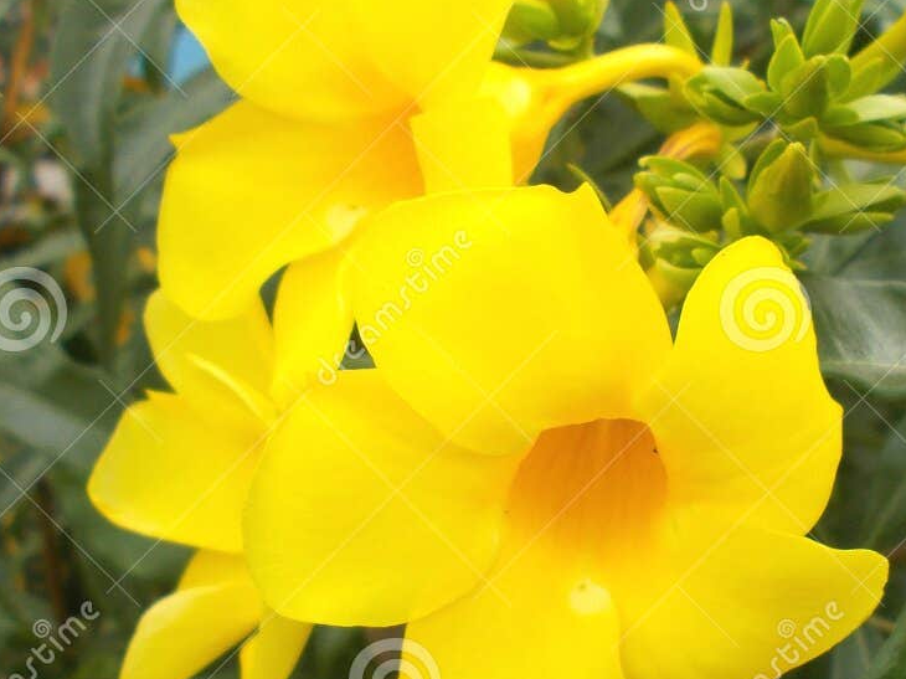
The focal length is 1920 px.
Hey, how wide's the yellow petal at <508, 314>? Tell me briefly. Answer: The yellow petal at <508, 314>: about 1.3 inches.
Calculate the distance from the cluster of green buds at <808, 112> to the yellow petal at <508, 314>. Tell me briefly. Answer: Somewhere around 2.0 inches.
